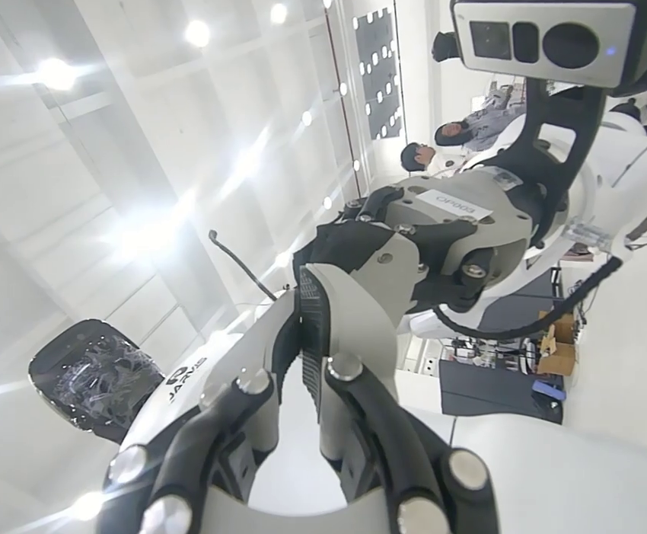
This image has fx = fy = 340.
Prompt: Estimate the real-world distance between point (263, 225) and point (384, 127).
Options: 3.57 meters | 5.76 meters | 9.29 meters | 2.21 meters
Response: 3.57 meters

Prompt: Of point (127, 503) and point (91, 300), which one is farther from the camera?
Options: point (91, 300) | point (127, 503)
Response: point (91, 300)

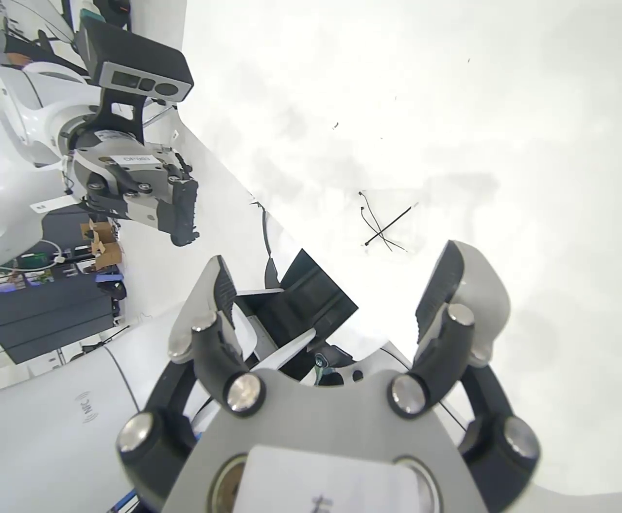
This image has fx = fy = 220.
Prompt: Estimate the real-world distance between point (121, 283) and point (114, 385).
Options: 25.95 meters | 2.52 meters | 5.48 meters | 11.93 meters
Response: 5.48 meters

Prompt: Of point (114, 385) and point (121, 283), which one is farther from the camera?
Options: point (114, 385) | point (121, 283)
Response: point (121, 283)

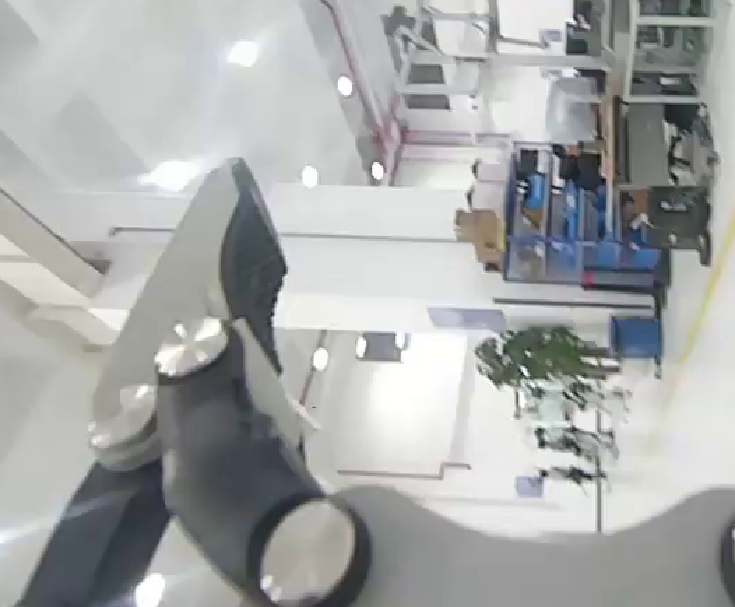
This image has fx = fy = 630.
Prompt: Estimate the real-world distance between point (32, 224) and point (23, 245).
Options: 0.11 meters | 0.05 meters | 0.03 meters | 0.01 meters
Response: 0.11 meters

Prompt: Of point (48, 270) and point (348, 83), which one is farther from the camera?
Options: point (348, 83) | point (48, 270)
Response: point (348, 83)

